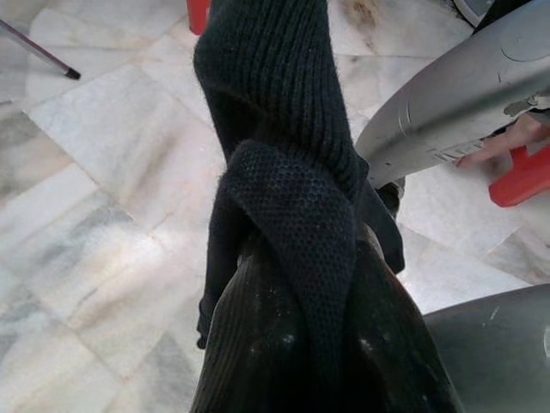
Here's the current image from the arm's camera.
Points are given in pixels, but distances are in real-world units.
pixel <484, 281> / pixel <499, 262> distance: 2.8 inches
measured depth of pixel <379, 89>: 42.3 inches
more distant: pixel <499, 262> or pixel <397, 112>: pixel <499, 262>
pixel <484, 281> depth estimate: 34.1 inches
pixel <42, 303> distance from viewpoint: 31.7 inches
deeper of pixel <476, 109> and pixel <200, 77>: pixel <476, 109>
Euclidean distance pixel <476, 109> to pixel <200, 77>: 12.4 inches
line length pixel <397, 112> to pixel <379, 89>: 30.5 inches
